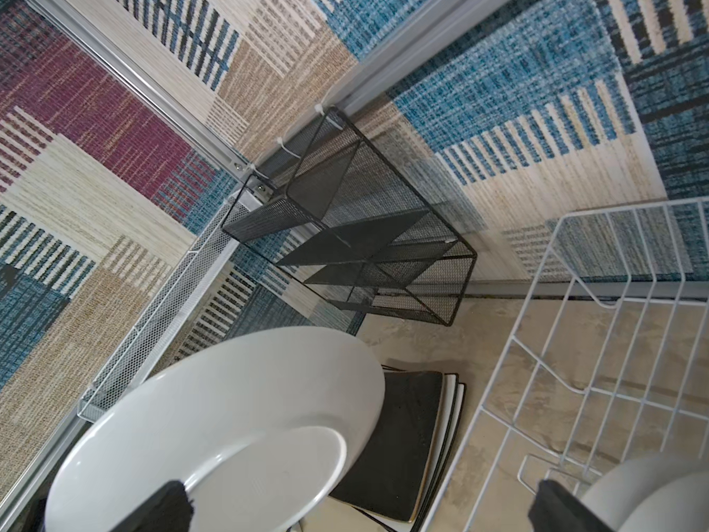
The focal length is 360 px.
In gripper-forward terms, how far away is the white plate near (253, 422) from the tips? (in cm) Around 7.0 cm forward.
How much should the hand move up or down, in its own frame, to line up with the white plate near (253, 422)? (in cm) Shift 4.0 cm down.
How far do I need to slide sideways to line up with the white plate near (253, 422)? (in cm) Roughly 5.1 cm left.
